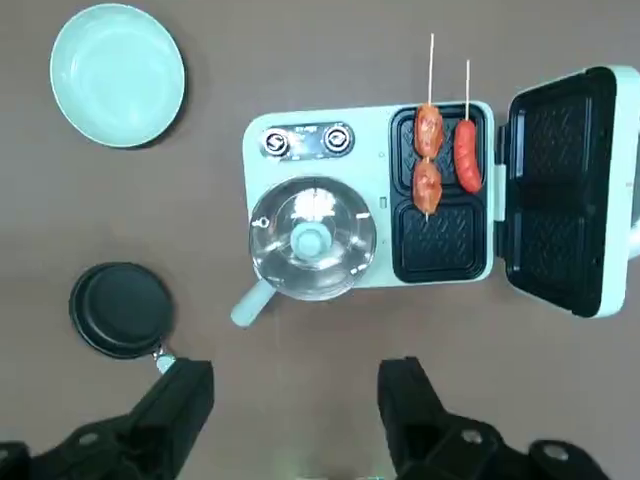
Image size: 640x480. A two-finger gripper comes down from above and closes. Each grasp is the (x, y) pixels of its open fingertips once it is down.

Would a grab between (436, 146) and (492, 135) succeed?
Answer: No

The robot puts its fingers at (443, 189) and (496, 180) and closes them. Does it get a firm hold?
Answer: No

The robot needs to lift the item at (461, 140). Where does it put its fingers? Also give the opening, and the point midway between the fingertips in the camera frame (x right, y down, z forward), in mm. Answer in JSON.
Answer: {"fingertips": [[449, 161], [481, 157]], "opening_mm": 45, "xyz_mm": [199, -119, 540]}

